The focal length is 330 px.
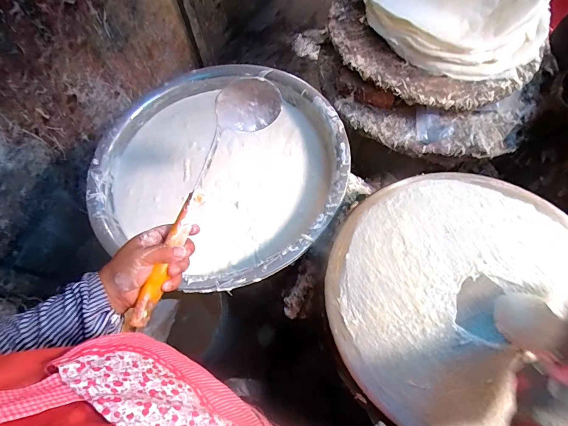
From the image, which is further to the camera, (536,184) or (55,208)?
(55,208)

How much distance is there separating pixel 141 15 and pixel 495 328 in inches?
54.39

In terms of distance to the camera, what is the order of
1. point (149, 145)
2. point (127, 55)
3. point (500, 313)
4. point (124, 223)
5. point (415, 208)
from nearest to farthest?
point (500, 313), point (415, 208), point (124, 223), point (149, 145), point (127, 55)

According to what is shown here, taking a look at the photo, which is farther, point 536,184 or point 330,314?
point 536,184

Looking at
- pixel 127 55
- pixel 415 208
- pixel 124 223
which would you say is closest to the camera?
pixel 415 208

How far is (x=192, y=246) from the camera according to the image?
1.410 ft

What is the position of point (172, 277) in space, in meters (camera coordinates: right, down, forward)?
(-0.138, 0.080, 0.411)

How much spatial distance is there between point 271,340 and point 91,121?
1034 millimetres

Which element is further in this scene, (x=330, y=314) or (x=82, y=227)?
(x=82, y=227)

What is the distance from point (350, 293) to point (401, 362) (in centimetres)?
10.4

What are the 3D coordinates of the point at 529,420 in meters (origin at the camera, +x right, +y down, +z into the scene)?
(0.209, 0.177, 0.284)

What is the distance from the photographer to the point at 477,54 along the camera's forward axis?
63.8cm

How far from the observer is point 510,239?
0.47 m

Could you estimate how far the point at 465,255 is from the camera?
460 millimetres

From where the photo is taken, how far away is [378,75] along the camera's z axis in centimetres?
66.0

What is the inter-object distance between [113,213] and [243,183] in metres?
0.26

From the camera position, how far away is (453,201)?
0.51 meters

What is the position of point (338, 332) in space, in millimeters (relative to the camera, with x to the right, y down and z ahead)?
(73, 161, 449)

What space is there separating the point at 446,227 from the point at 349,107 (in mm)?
370

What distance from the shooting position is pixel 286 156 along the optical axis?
70.0 cm

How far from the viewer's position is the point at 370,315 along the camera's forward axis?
1.463 feet

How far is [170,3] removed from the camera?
1327 mm

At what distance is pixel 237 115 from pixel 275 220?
0.726 feet
